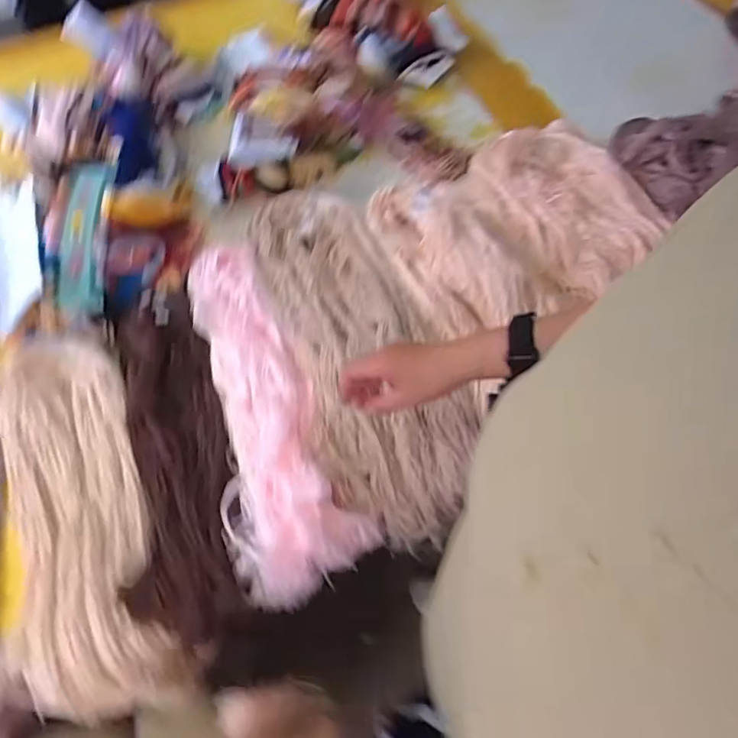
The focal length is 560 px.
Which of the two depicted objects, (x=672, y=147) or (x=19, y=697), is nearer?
(x=19, y=697)

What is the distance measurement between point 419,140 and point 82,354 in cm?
67.4

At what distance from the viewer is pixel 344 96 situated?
1.008 m

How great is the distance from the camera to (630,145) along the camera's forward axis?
0.990 meters

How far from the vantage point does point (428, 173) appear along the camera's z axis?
101.8 centimetres

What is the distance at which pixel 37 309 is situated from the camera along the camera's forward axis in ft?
2.688

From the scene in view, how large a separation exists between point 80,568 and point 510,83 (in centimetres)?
127.0

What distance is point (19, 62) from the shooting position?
3.810ft

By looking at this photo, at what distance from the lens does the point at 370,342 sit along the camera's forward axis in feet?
2.546

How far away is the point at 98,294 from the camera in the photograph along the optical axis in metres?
0.814

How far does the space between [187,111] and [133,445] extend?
0.696m

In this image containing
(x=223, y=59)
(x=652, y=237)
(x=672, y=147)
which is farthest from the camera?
(x=223, y=59)

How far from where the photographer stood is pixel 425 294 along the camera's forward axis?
795 mm

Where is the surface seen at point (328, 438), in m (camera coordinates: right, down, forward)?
(-0.051, 0.088, 0.705)

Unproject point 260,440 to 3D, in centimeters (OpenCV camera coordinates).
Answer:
(-13.8, 9.0, 70.6)

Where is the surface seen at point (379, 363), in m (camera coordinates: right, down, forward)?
(0.011, -0.006, 0.578)

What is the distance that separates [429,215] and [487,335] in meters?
0.371

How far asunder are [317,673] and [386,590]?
0.722ft

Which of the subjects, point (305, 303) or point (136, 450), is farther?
point (305, 303)

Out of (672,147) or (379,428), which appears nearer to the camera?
(379,428)

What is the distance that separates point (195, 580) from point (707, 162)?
1037 mm

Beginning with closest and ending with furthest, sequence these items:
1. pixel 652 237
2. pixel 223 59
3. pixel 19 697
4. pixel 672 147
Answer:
pixel 19 697 < pixel 652 237 < pixel 672 147 < pixel 223 59

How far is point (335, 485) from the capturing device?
0.693 metres
